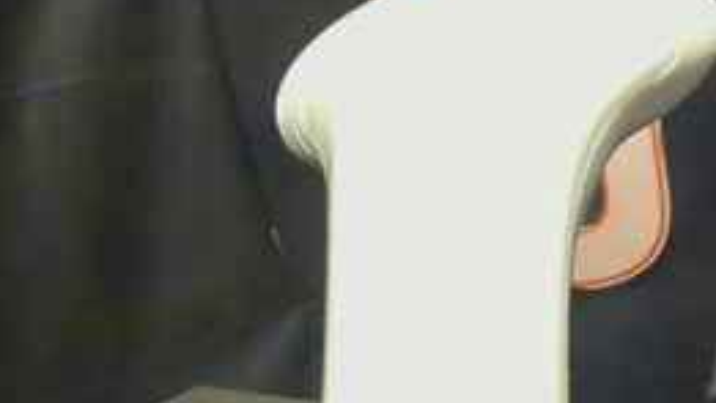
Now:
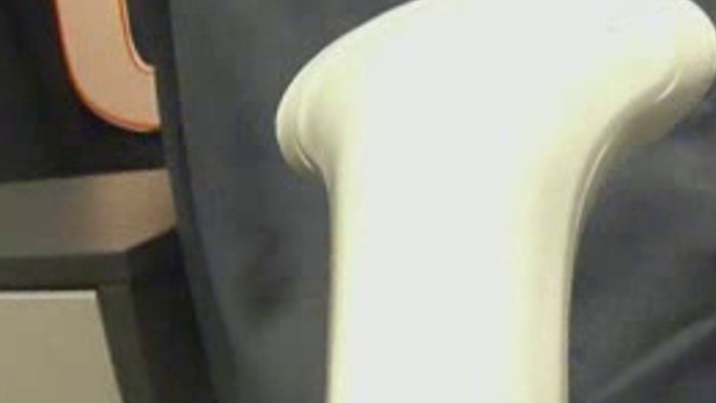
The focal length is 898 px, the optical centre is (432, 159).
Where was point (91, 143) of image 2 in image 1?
hidden
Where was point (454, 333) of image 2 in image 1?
moved
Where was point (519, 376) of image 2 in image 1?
moved
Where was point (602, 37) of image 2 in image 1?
moved
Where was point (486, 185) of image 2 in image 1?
moved
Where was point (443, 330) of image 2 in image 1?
moved
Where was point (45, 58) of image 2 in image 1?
hidden
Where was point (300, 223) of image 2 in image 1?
out of view
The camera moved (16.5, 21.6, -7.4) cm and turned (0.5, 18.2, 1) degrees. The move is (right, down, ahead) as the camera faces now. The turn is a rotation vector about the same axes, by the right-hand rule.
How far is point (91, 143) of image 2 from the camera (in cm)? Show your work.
Match in image 1: hidden, so can't triangulate
Depth by eye ~ 112.5 cm
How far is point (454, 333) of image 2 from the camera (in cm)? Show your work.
Match in image 1: it moved, so can't triangulate
Depth by eye ~ 12.1 cm
